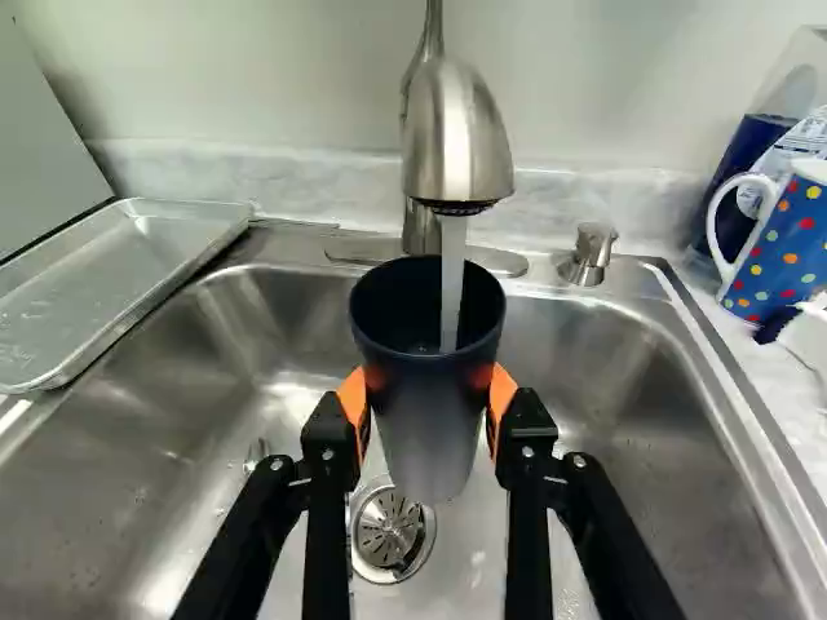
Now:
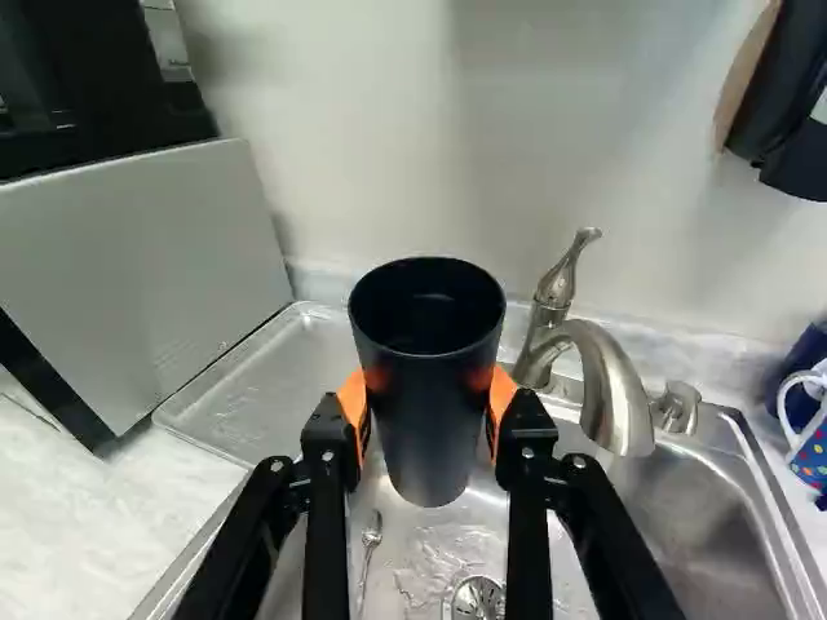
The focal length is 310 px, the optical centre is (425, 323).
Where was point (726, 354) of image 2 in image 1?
[647, 189]
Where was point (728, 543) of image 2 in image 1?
[657, 403]
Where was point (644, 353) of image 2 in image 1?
[557, 206]
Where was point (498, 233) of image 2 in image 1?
[354, 48]
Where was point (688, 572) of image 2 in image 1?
[614, 443]
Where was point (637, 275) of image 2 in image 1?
[539, 93]
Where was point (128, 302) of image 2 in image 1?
out of view
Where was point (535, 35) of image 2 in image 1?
out of view
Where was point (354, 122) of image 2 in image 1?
out of view
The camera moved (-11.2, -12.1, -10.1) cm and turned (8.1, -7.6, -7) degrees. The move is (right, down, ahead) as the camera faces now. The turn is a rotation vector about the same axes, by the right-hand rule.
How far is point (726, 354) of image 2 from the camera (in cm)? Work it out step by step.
In image 1: (647, 189)
Lens distortion: small
Corrected for the turn = (647, 189) rotated by (-8.1, 7.6, 7) degrees = (717, 258)
Parallax in y = 258 - 354 = -96 px
Pixels from centre = 258 - 323 = -65 px
Depth = (focal length · move down - pixels from centre · move ahead) / parallax = (310 · (-12.1) - (-65) · (-10.1)) / (-96) = (-3751 - 656.5) / (-96) = -4407.5 / (-96) = 45.9 cm
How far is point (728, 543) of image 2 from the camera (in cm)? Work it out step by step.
In image 1: (657, 403)
Lens distortion: too large to triangulate
Estimated depth ≈ 36.1 cm
